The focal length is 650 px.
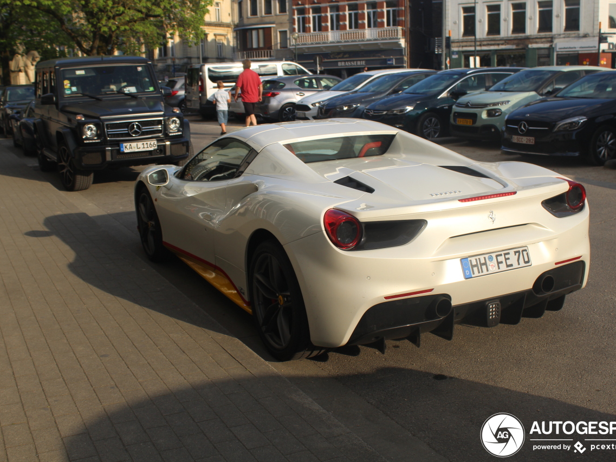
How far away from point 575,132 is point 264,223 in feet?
28.0

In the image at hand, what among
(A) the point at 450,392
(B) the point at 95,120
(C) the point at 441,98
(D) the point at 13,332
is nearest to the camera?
(A) the point at 450,392

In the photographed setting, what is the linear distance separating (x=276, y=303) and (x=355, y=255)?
0.81 metres

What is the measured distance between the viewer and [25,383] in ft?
12.2

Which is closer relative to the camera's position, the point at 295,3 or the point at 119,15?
the point at 119,15

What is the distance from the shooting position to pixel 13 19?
33441 mm

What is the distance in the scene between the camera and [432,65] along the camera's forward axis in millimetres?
56777

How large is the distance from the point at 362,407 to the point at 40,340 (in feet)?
7.63

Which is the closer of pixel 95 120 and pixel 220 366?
pixel 220 366

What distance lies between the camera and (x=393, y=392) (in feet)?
11.6

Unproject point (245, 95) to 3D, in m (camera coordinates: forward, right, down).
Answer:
(15.87, -1.53, -3.33)

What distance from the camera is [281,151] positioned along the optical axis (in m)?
4.44

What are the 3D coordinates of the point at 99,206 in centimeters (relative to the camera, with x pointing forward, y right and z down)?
(946, -306, -36)

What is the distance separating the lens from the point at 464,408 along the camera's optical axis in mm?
3348

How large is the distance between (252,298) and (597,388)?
2.10m

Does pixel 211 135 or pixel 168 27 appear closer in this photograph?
pixel 211 135

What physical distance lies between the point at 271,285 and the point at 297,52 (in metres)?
56.5

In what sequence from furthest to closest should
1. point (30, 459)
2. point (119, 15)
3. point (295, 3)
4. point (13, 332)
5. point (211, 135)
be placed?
point (295, 3)
point (119, 15)
point (211, 135)
point (13, 332)
point (30, 459)

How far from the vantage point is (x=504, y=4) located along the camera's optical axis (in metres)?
46.3

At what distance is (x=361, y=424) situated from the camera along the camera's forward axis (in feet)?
10.6

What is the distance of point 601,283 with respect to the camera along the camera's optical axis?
521cm

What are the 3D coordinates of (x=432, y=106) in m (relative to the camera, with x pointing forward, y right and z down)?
(14.96, 2.87, -2.88)

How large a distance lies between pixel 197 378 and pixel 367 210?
1391 mm
